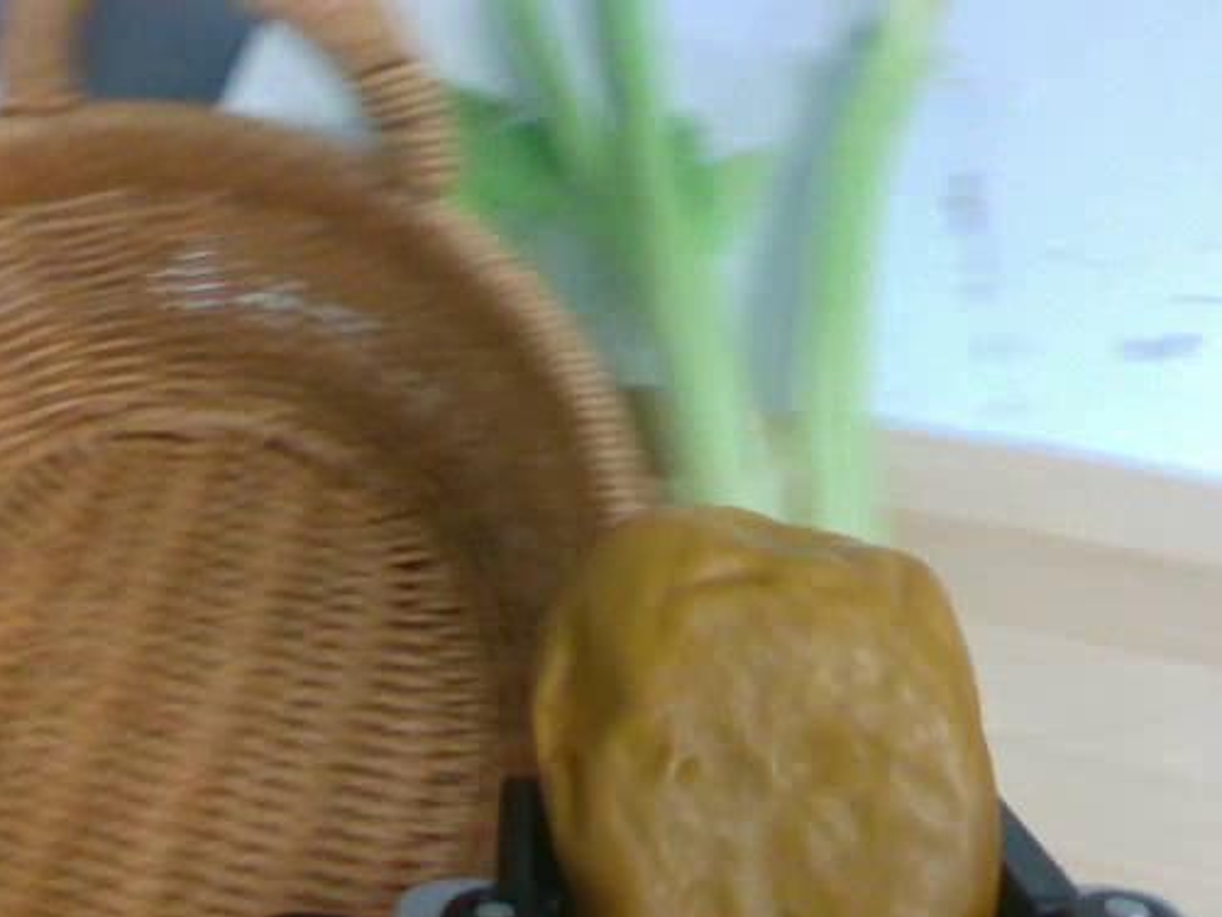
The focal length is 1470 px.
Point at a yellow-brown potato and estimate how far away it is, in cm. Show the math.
Pixel: (768, 769)
Edge pixels: (546, 795), (995, 795)
Span in the image = 995 - 546 = 449 px
Actual span: about 4.6 cm
Distance from the camera = focal length * actual span / span in the image = 1470 * 4.6 / 449 = 15.1 cm
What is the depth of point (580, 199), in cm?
38.3
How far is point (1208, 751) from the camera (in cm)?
31.9
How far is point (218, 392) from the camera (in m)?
0.379
